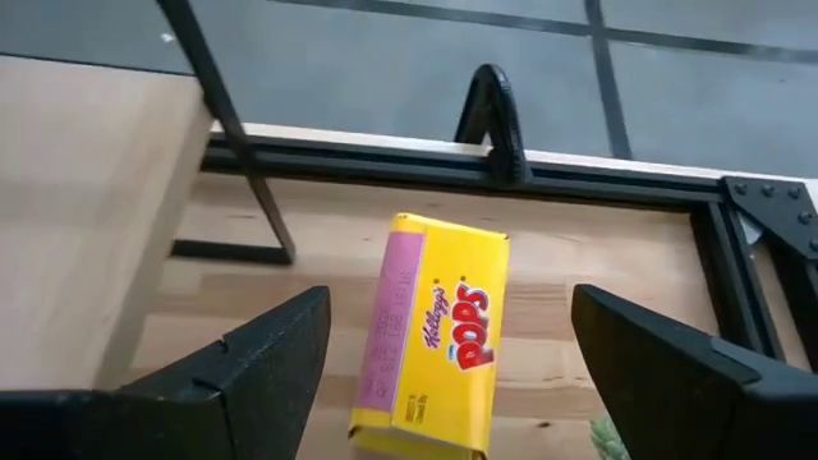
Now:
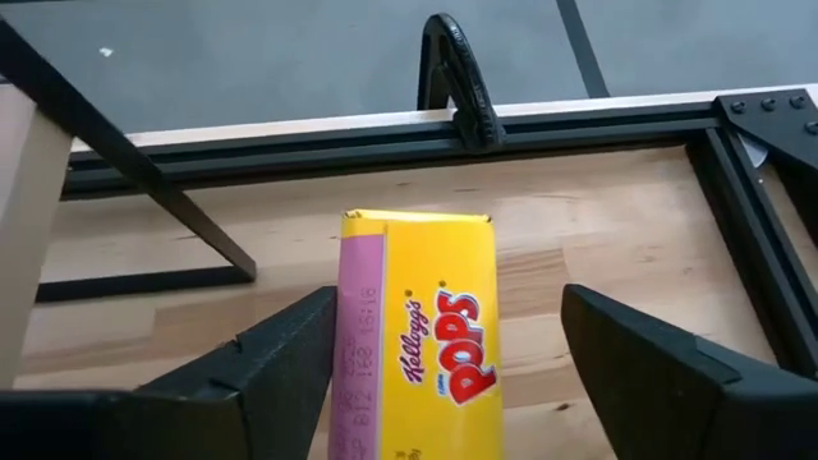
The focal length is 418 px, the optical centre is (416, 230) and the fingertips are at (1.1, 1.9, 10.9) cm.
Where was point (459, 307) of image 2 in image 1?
[473, 298]
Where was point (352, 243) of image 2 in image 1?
[397, 237]
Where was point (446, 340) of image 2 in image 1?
[460, 321]
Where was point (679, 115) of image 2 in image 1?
[687, 186]
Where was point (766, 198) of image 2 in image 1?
[754, 273]
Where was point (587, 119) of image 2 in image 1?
[604, 175]
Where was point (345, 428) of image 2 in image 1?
[373, 372]
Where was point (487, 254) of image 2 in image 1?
[501, 265]
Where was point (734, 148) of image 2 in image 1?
[732, 224]
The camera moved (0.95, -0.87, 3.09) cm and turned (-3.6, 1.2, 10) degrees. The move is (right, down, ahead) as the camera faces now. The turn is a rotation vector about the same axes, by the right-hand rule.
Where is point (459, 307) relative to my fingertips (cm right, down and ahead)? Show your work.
In image 1: (473, 298)
Lens distortion: small
With the camera's turn undone = (473, 298) rotated by (3.6, -1.2, -10) degrees = (472, 261)
Disparity in y = 261 - 307 = -46 px
Pixels from centre = 261 - 230 = 31 px
Depth = (focal length * move down - pixels from centre * move ahead) / disparity = (418 * (-0.87) - 31 * 3.09) / (-46) = (-363.66 - 95.79) / (-46) = -459.45 / (-46) = 10.0 cm
Right of the camera = (x - centre x) * depth / focal length = (459 - 416) * 10.0 / 418 = 1.0 cm
Down from the camera = (y - centre y) * depth / focal length = (307 - 230) * 10.0 / 418 = 1.8 cm
Offset = (right, down, depth) - fingertips = (1.0, 1.8, 10.0) - (1.1, 1.9, 10.9) = (-0.1, -0.1, -0.9) cm
Would the fingertips close on that exact spot? yes
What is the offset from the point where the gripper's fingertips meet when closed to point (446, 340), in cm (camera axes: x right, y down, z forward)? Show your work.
In image 1: (460, 321)
Lens distortion: small
With the camera's turn undone = (460, 321) rotated by (3.6, -1.2, -10) degrees = (463, 286)
Disparity in y = 286 - 340 = -54 px
Pixels from centre = 286 - 230 = 56 px
Depth = (focal length * move down - pixels from centre * move ahead) / disparity = (418 * (-0.87) - 56 * 3.09) / (-54) = (-363.66 - 173.04) / (-54) = -536.7 / (-54) = 9.9 cm
Right of the camera = (x - centre x) * depth / focal length = (446 - 416) * 9.9 / 418 = 0.7 cm
Down from the camera = (y - centre y) * depth / focal length = (340 - 230) * 9.9 / 418 = 2.6 cm
Offset = (right, down, depth) - fingertips = (0.7, 2.6, 9.9) - (1.1, 1.9, 10.9) = (-0.4, 0.7, -1.0) cm
Would the fingertips close on that exact spot? yes
